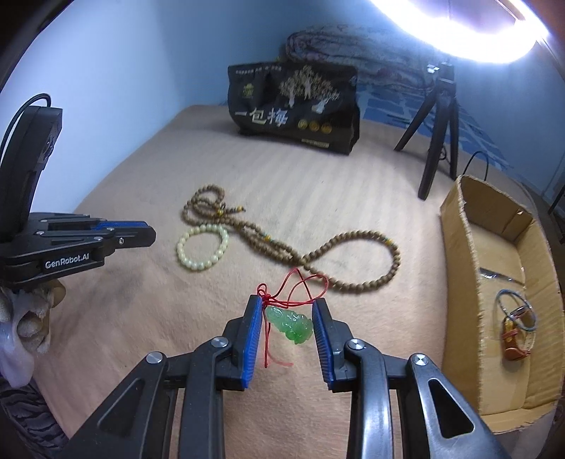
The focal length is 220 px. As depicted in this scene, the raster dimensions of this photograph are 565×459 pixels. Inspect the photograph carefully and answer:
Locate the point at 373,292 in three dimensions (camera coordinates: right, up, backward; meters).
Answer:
(0.080, -0.042, -0.179)

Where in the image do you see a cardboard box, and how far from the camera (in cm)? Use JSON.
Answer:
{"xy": [459, 268], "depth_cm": 14.6}

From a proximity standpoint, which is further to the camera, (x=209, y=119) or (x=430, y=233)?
(x=209, y=119)

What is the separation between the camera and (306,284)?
189mm

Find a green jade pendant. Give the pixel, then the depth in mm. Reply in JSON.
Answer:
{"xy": [291, 323], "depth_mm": 115}

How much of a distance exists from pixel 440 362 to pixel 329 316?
0.440ft

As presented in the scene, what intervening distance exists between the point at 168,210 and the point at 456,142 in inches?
17.42

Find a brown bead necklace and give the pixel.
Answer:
(318,252)

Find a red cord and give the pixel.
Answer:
(285, 303)

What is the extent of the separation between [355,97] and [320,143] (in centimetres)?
9.7

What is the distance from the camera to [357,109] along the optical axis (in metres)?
0.270

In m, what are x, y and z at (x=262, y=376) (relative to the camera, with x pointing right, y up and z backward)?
(-0.017, -0.100, -0.144)

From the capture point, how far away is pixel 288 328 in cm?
11.3

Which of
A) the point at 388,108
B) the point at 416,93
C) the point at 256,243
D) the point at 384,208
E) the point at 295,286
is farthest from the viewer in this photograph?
the point at 416,93

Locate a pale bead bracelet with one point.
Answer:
(202, 247)

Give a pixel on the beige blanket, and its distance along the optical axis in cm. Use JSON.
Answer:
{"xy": [148, 318], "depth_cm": 17.5}

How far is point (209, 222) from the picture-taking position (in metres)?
0.240

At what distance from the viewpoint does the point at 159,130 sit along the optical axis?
0.453 meters

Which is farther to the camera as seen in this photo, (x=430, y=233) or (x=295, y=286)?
(x=430, y=233)

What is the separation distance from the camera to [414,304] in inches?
6.59

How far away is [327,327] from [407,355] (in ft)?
0.365

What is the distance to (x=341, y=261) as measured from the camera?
0.201 m

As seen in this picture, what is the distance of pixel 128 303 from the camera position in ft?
0.604
